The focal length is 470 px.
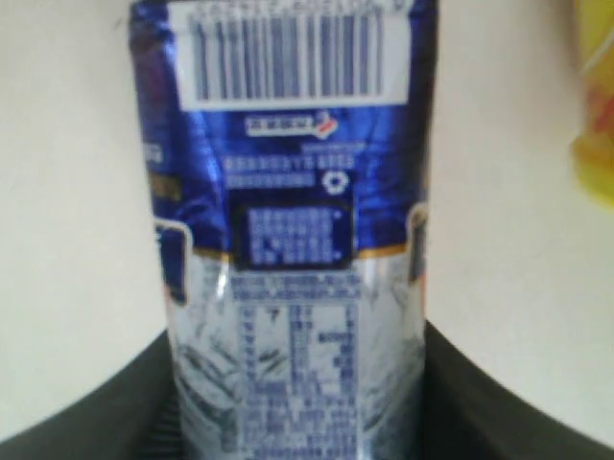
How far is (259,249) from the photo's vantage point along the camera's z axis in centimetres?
6.2

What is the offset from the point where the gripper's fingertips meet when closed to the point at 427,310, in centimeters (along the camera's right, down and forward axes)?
(3.6, -0.3, 1.7)

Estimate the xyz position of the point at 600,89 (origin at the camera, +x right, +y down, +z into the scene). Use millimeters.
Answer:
(54, -22, 87)

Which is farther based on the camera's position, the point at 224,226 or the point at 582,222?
the point at 582,222

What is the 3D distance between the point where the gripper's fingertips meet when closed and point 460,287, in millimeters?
47

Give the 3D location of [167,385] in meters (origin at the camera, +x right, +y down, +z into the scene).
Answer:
(-0.021, 0.027, 0.072)

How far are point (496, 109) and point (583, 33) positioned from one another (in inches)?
1.20

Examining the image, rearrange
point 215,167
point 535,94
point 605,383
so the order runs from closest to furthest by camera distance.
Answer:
point 215,167 < point 535,94 < point 605,383

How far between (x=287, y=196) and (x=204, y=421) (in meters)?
0.03

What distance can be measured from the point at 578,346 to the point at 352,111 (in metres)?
0.12

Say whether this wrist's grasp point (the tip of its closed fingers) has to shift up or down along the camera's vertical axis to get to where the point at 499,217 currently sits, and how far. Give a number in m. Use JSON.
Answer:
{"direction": "up", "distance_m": 0.030}

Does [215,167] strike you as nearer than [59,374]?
Yes

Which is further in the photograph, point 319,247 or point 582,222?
point 582,222

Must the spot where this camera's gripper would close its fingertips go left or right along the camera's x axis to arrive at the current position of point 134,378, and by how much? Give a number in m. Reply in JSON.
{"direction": "left", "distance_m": 0.026}

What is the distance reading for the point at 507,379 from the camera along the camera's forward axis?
143mm

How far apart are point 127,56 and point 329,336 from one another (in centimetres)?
8.9

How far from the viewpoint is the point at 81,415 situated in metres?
0.06

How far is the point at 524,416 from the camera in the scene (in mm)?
65

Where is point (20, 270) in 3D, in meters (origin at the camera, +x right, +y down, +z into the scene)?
(-0.084, 0.018, 0.140)

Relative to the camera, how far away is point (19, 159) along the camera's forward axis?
12.8 cm

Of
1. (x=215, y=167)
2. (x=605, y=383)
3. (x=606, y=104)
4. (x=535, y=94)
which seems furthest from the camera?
(x=605, y=383)

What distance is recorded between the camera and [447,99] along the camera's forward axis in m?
0.12

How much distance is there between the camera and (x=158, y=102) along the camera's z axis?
2.39 inches

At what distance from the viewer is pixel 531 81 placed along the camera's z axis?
0.375ft

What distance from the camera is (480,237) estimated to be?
0.421 feet

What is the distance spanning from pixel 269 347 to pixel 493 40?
0.294 feet

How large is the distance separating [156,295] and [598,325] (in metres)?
0.13
